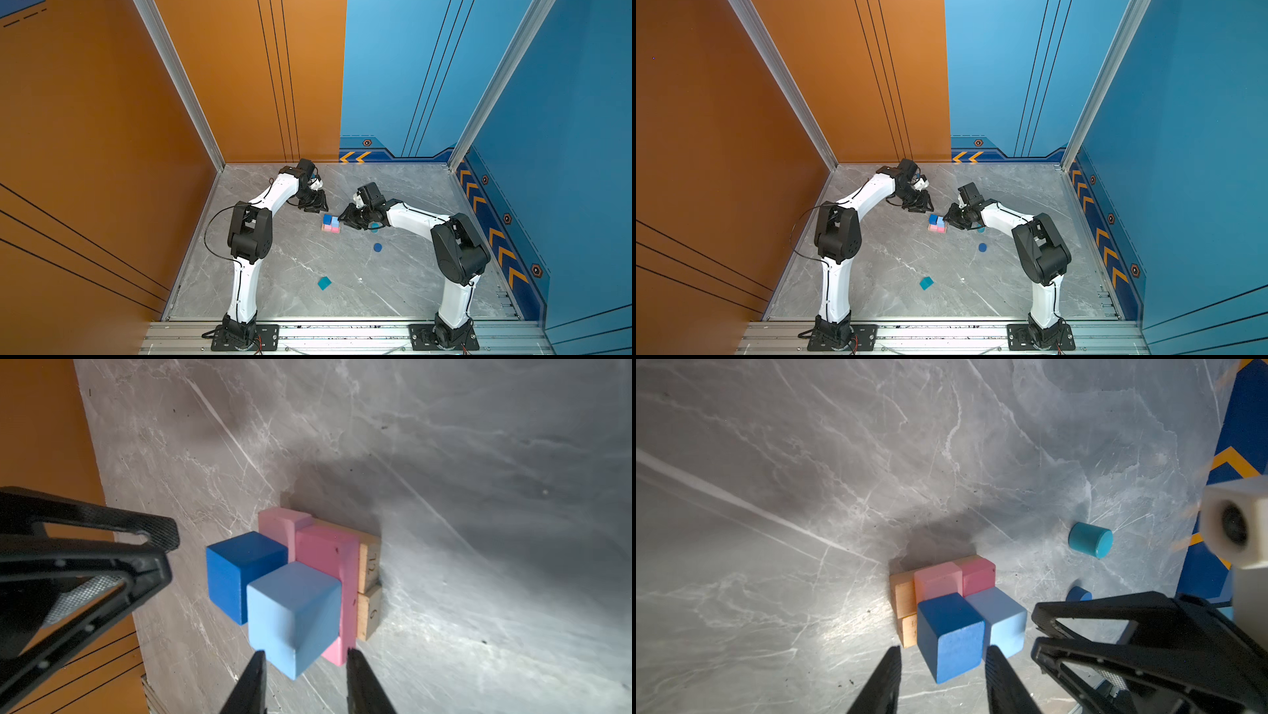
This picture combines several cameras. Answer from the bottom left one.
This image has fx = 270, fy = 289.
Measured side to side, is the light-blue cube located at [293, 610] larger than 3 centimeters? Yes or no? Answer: yes
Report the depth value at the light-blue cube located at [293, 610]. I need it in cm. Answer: about 9.9 centimeters
